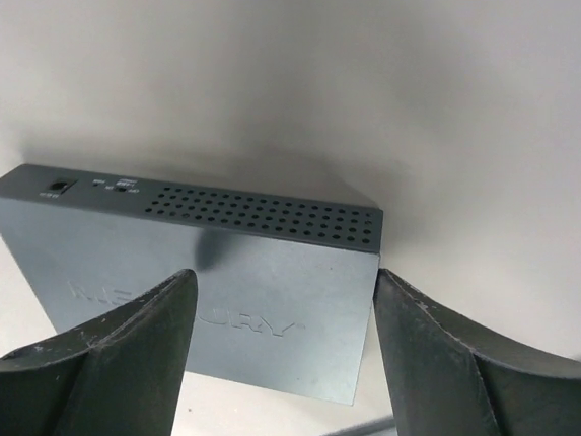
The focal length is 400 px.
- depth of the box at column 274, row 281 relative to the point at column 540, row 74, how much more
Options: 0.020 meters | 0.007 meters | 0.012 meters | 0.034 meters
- 0.034 meters
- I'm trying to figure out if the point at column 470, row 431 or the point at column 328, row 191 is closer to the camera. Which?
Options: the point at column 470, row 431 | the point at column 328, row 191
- the point at column 470, row 431
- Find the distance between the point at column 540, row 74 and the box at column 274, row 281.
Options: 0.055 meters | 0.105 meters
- 0.105 meters
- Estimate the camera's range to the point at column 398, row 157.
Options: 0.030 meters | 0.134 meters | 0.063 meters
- 0.134 meters
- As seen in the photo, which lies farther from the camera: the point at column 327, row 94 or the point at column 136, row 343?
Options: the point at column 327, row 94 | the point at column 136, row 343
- the point at column 327, row 94
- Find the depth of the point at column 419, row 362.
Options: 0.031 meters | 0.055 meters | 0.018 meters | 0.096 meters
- 0.096 meters
